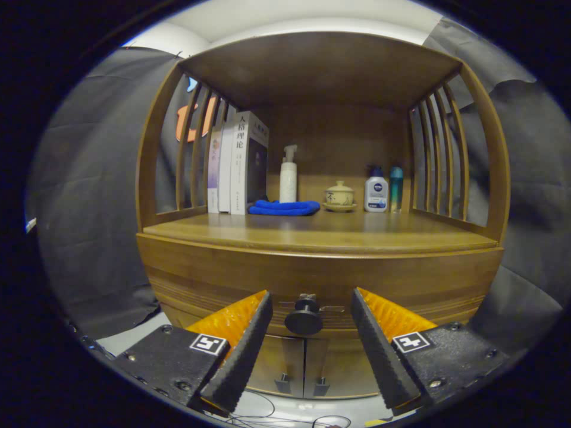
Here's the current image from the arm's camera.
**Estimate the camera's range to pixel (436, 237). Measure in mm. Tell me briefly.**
Looking through the camera, pixel (436, 237) is about 194 millimetres away.

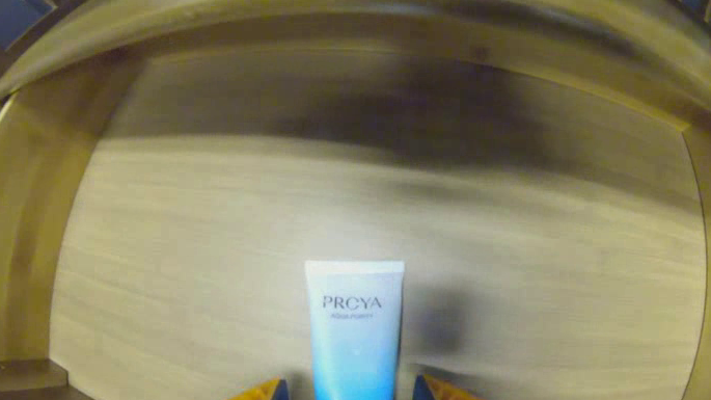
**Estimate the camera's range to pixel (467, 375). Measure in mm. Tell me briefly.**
Looking through the camera, pixel (467, 375) is about 140 millimetres away.

